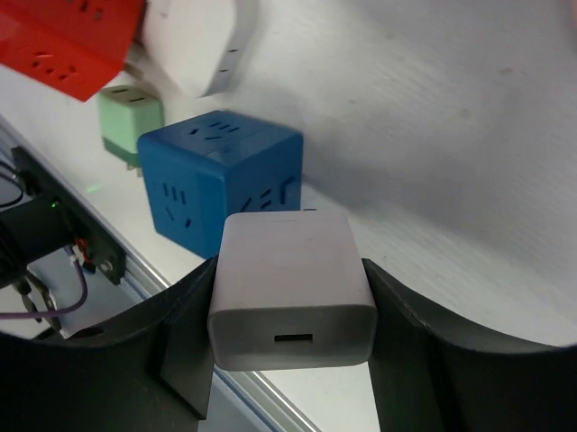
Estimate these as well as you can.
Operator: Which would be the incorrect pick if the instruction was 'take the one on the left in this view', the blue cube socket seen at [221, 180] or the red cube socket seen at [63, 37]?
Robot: The blue cube socket
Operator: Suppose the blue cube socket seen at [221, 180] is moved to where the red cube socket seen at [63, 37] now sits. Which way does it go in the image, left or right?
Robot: Left
